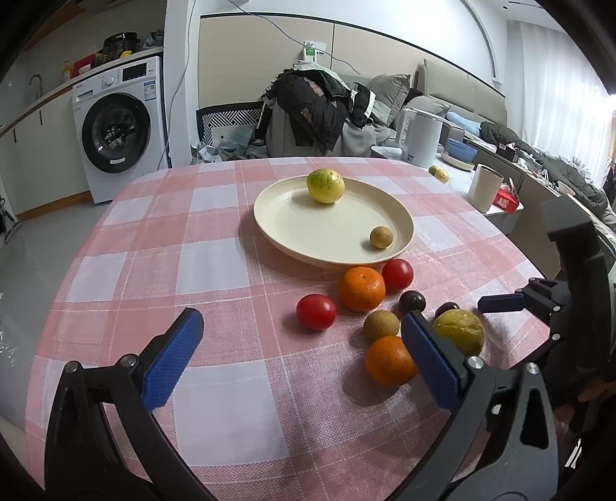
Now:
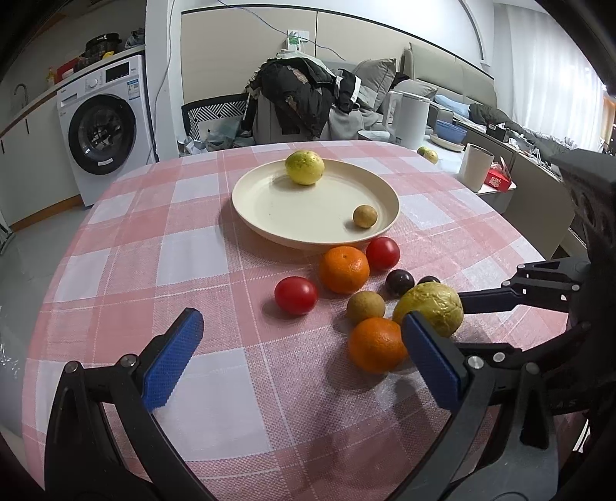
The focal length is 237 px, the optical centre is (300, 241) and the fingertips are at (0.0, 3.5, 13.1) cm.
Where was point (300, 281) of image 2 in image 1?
[321, 298]
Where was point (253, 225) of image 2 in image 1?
[274, 241]
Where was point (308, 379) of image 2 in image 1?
[325, 390]
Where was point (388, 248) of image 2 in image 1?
[403, 270]
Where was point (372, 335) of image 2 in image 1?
[389, 352]
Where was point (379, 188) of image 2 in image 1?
[394, 210]
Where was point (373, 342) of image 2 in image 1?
[389, 359]
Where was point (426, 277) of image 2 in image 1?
[446, 303]
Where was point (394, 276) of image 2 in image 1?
[408, 296]
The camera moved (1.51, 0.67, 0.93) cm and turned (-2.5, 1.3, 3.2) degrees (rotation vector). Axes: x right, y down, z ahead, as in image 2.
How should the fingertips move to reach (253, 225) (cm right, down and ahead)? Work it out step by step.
In image 1: (274, 241)
Lens distortion: too large to triangulate
Depth ≈ 21.9 cm
Right of the camera ≈ -4.5 cm
Down from the camera ≈ -1.5 cm
From the fingertips = (right, down, depth) - fingertips = (-4.5, -1.5, 21.9) - (0.0, 3.5, 13.1) = (-4.5, -5.0, 8.8) cm
Would closing now pinch that exact spot? no
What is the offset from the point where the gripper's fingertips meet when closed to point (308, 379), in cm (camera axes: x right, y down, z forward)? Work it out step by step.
In image 1: (325, 390)
Lens distortion: too large to triangulate
Depth ≈ 13.9 cm
Right of the camera ≈ 0.5 cm
Down from the camera ≈ 9.3 cm
From the fingertips = (right, down, depth) - fingertips = (0.5, 9.3, 13.9) - (0.0, 3.5, 13.1) = (0.5, 5.8, 0.8) cm
Would closing now pinch that exact spot? no
